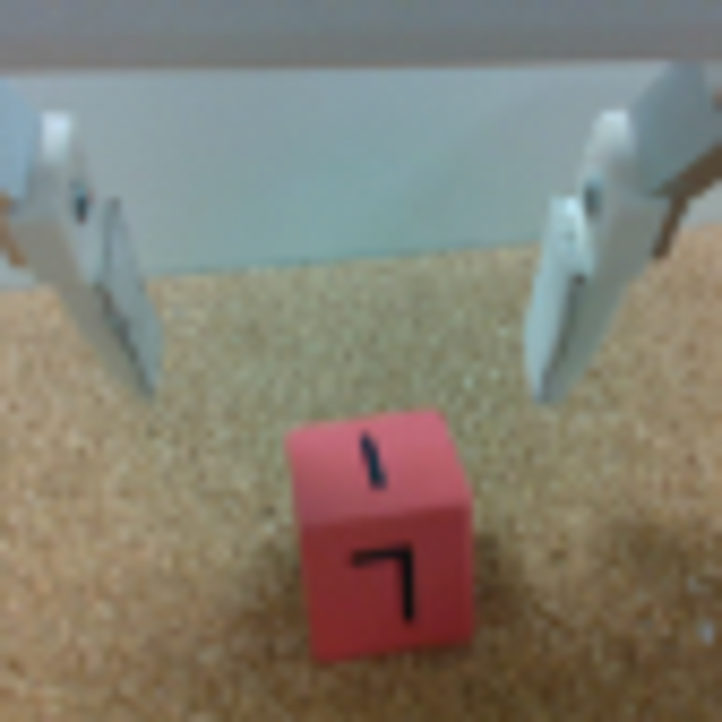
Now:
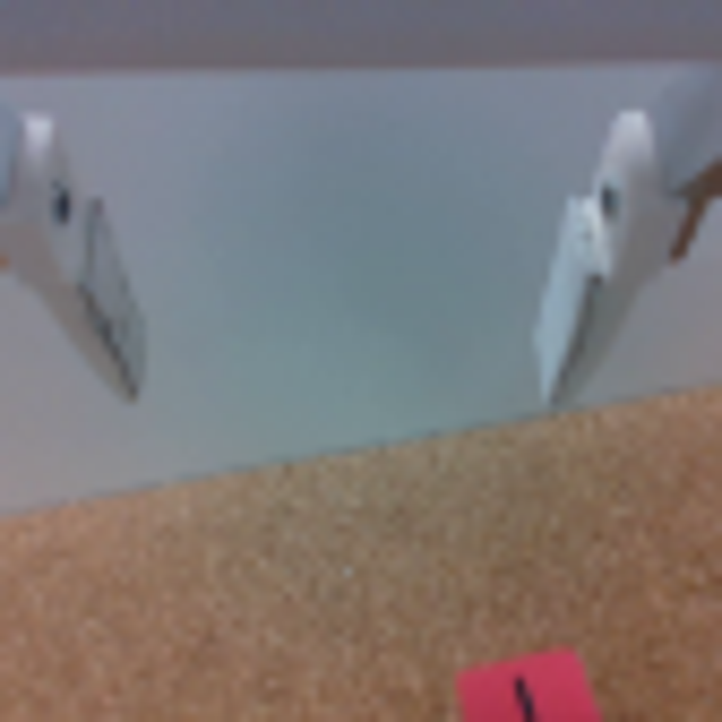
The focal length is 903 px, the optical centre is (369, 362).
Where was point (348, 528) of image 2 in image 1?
[189, 342]
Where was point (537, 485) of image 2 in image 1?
[417, 311]
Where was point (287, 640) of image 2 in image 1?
[93, 442]
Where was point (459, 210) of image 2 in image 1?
out of view
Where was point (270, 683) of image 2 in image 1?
[62, 482]
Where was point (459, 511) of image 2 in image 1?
[324, 331]
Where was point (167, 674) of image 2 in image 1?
out of view
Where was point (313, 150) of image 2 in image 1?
out of view
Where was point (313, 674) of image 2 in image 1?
[119, 475]
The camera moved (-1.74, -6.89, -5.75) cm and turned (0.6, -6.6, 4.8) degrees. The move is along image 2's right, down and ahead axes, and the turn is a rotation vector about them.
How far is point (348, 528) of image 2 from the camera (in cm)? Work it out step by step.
In image 1: (189, 342)
Lens distortion: small
With the camera's turn undone = (189, 342) rotated by (-0.6, 6.6, -4.8) degrees = (294, 362)
Disparity in y = 362 − 528 = -166 px
Pixels from centre = 362 − 362 = 0 px
Depth = (focal length × move down − pixels from centre × move ahead) / disparity = (903 × (-6.89) − 0 × (-5.75)) / (-166) = (-6221.67 − 0) / (-166) = -6221.67 / (-166) = 37.5 cm
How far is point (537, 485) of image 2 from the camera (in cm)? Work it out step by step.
In image 1: (417, 311)
Lens distortion: small
With the camera's turn undone = (417, 311) rotated by (-0.6, 6.6, -4.8) degrees = (518, 312)
Disparity in y = 312 − 485 = -173 px
Pixels from centre = 312 − 362 = -50 px
Depth = (focal length × move down − pixels from centre × move ahead) / disparity = (903 × (-6.89) − (-50) × (-5.75)) / (-173) = (-6221.67 − 287.5) / (-173) = -6509.17 / (-173) = 37.6 cm
